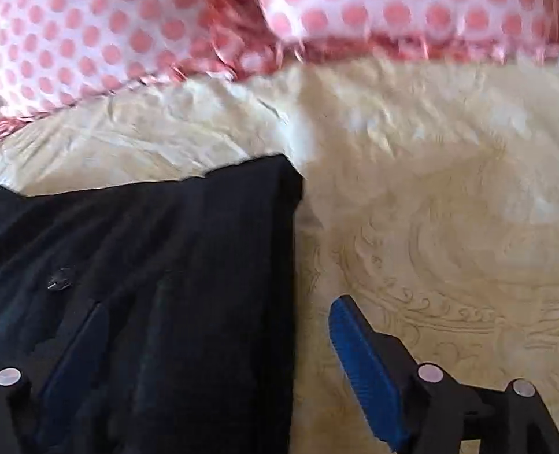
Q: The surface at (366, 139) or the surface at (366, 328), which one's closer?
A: surface at (366, 328)
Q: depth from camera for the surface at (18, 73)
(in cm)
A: 38.7
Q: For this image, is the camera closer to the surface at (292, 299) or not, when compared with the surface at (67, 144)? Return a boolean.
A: True
